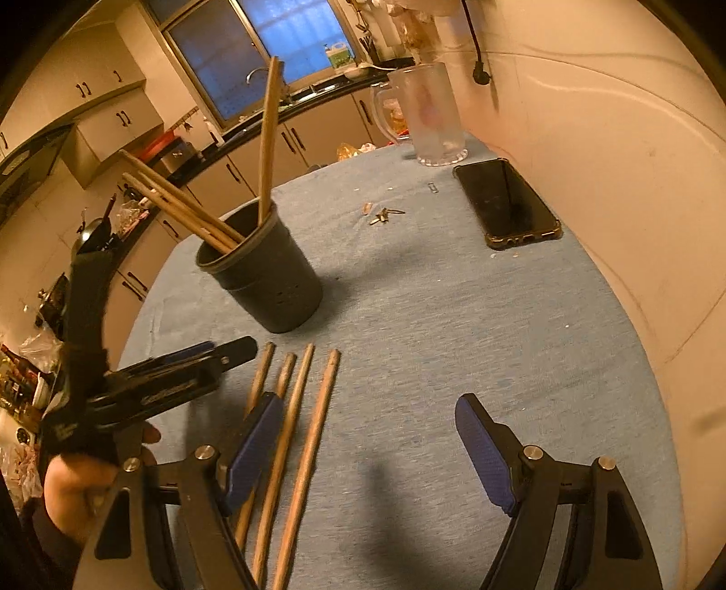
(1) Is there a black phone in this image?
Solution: yes
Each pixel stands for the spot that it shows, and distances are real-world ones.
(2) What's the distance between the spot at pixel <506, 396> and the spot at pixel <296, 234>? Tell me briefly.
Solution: Straight line: 30.6 cm.
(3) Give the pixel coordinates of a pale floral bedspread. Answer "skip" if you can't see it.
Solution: skip
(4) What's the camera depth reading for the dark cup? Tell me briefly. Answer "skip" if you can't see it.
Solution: Around 20.8 cm.
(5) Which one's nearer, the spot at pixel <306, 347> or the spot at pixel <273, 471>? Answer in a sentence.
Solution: The nearer one is the spot at pixel <273, 471>.
